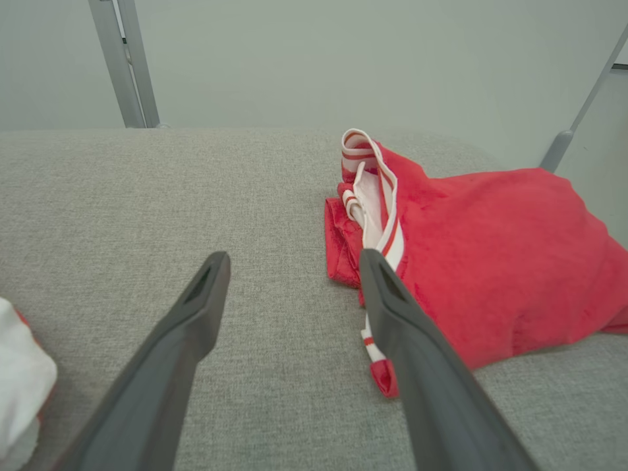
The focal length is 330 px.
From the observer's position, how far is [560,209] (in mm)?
230

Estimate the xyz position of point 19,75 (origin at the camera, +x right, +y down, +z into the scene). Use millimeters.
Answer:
(-561, -307, 552)

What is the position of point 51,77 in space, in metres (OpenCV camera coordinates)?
(-0.502, -0.304, 0.564)

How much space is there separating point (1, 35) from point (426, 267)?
79.3 centimetres

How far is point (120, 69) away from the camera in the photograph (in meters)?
0.585

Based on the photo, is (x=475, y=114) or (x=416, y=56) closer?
(x=416, y=56)

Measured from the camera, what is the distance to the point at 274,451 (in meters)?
0.134

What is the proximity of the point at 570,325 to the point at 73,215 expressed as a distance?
1.032 ft

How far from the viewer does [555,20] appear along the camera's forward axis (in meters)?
0.641

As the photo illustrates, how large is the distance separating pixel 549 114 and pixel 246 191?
810 millimetres

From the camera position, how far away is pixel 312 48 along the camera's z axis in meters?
0.618

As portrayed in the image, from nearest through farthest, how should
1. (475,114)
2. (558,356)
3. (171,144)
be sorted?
(558,356)
(171,144)
(475,114)

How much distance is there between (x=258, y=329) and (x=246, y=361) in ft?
0.061

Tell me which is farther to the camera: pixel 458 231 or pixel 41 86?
pixel 41 86

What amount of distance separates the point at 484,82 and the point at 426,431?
0.804 metres

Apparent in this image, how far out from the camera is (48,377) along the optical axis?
0.110 m

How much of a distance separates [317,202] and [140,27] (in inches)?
21.91

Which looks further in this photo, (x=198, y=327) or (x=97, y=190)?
(x=97, y=190)

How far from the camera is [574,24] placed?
0.649m

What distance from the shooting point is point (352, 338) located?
6.86 inches

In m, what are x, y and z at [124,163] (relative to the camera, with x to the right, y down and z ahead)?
(-0.173, -0.066, 0.283)

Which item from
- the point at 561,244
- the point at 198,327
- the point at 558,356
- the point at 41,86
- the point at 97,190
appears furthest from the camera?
the point at 41,86

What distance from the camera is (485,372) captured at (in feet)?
0.559
